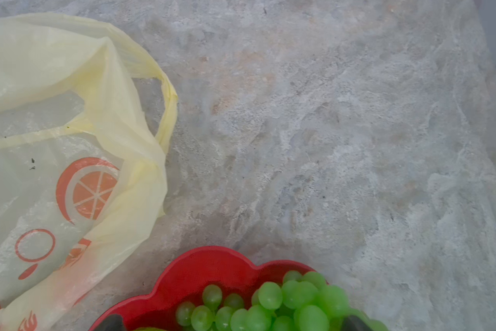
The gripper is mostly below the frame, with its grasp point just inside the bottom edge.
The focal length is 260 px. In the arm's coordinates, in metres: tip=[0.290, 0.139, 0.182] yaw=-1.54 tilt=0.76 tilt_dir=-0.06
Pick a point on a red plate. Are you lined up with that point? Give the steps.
Red plate: at (206, 265)
Where the gripper would land if lowered straight down: (223, 291)
Offset right in the picture ≈ -0.015 m
Offset up in the picture ≈ 0.020 m
Picture right, in the arm's axes = (cos(yaw), sin(yaw)) = (cos(-1.54), sin(-1.54)) = (0.031, -1.000)
Picture up, in the arm's axes = (-sin(yaw), cos(yaw)) = (1.000, 0.031)
Move = offset right × picture right + offset up × picture up = -0.015 × (0.031, -1.000) + 0.020 × (1.000, 0.031) = (0.020, 0.016) m
Goal = tip + move = (0.290, 0.139) + (0.020, 0.016) = (0.310, 0.155) m
Length of the move = √(0.020² + 0.016²) = 0.026 m
Lined up (within 0.02 m)? 0.026 ≥ 0.02, so no
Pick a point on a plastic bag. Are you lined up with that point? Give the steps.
Plastic bag: at (23, 175)
Where the gripper would land if lowered straight down: (223, 291)
Offset right in the picture ≈ -0.204 m
Offset up in the picture ≈ 0.101 m
Picture right, in the arm's axes = (cos(yaw), sin(yaw)) = (cos(-1.54), sin(-1.54)) = (0.031, -1.000)
Picture up, in the arm's axes = (-sin(yaw), cos(yaw)) = (1.000, 0.031)
Move = offset right × picture right + offset up × picture up = -0.204 × (0.031, -1.000) + 0.101 × (1.000, 0.031) = (0.095, 0.207) m
Goal = tip + move = (0.290, 0.139) + (0.095, 0.207) = (0.385, 0.346) m
Length of the move = √(0.095² + 0.207²) = 0.228 m
Lined up (within 0.02 m)? 0.228 ≥ 0.02, so no
